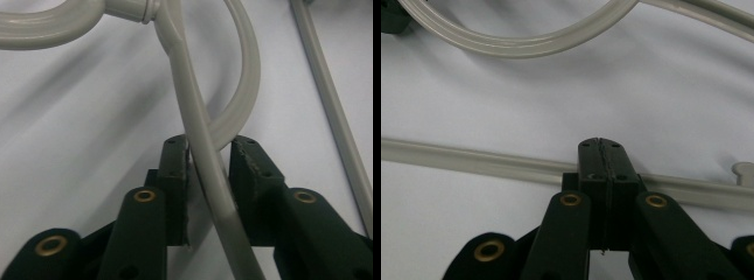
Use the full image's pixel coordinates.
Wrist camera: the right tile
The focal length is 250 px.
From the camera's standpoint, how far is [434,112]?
0.456 feet

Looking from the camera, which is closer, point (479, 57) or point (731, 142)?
point (731, 142)

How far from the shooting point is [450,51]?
153mm

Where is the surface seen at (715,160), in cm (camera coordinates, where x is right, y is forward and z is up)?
(7.4, 12.5, -1.0)

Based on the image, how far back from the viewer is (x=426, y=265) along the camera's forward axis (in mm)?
114

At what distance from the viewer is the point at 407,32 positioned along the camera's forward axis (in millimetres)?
159

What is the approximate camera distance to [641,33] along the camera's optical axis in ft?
0.503

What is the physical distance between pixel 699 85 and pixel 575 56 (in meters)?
0.072

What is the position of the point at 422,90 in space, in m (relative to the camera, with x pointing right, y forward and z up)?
(-0.082, 0.144, 0.028)

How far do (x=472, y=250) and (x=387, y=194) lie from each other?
0.317 feet

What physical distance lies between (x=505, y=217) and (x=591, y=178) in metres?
0.062

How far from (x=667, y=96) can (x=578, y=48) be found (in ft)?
0.192

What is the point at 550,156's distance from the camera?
5.23 inches

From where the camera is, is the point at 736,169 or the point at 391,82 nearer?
the point at 736,169

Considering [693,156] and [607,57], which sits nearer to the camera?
[693,156]

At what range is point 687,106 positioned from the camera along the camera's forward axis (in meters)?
0.135

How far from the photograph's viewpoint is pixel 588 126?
0.448ft

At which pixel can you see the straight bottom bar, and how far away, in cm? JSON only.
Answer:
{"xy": [444, 155], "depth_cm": 13.0}
